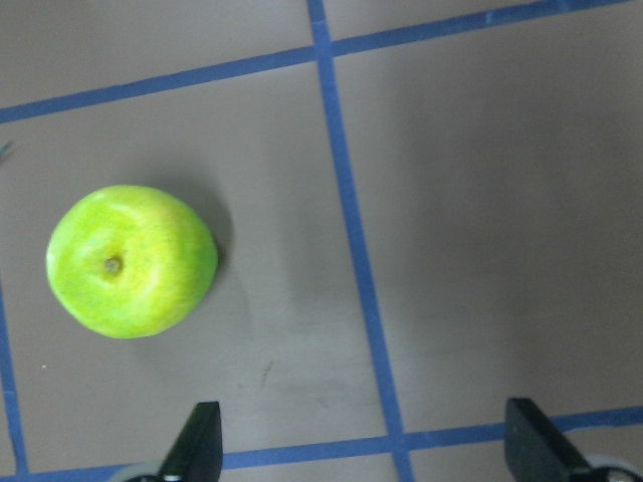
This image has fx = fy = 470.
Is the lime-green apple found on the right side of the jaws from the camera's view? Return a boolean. false
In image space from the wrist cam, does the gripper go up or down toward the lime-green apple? up
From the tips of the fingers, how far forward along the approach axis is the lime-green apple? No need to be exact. around 8 cm
